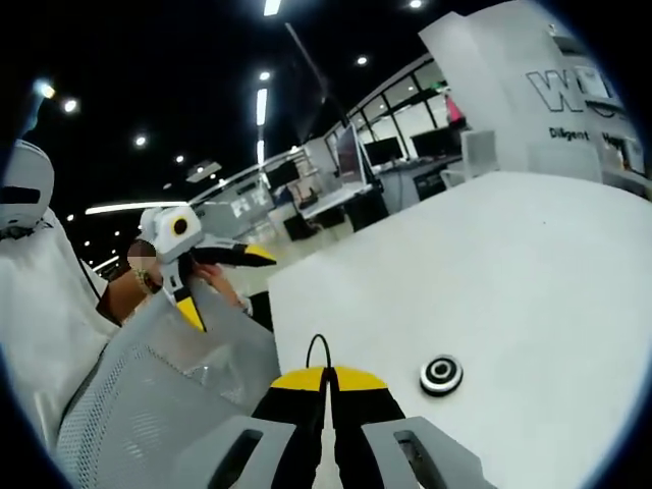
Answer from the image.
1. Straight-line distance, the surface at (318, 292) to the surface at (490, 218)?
17.6 in
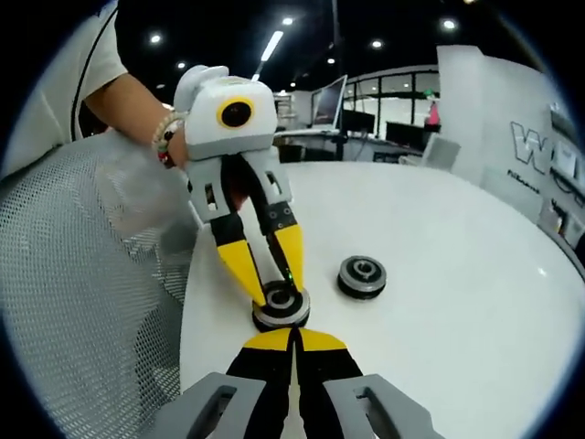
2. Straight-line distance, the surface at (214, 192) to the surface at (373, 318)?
6.2 in
